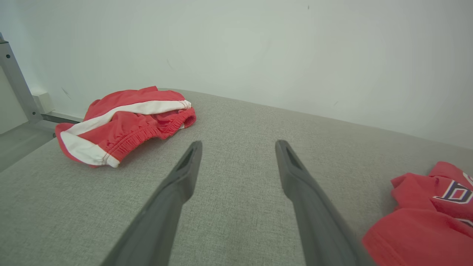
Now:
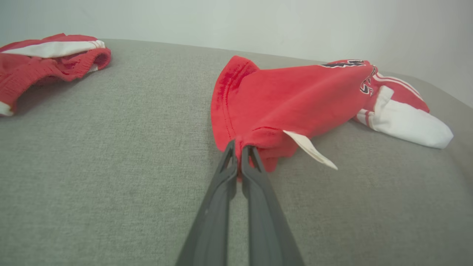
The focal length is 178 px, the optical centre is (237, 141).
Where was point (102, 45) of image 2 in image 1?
[189, 105]
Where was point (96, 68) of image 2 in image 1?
[183, 126]
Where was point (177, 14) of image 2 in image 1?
[243, 73]
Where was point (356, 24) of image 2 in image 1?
[420, 93]
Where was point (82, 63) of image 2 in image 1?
[174, 122]
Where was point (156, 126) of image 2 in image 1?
[235, 199]
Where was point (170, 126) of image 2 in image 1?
[247, 201]
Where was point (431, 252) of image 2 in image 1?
out of view
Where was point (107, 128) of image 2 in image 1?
[193, 194]
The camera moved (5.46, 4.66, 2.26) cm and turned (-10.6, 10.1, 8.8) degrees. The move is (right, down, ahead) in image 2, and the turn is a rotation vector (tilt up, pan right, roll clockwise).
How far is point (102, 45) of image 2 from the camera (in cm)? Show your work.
In image 1: (189, 105)
Lens distortion: too large to triangulate
Depth by eye ≈ 27.0 cm
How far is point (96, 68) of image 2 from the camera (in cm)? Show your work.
In image 1: (183, 126)
Lens distortion: too large to triangulate
Depth by eye ≈ 24.8 cm
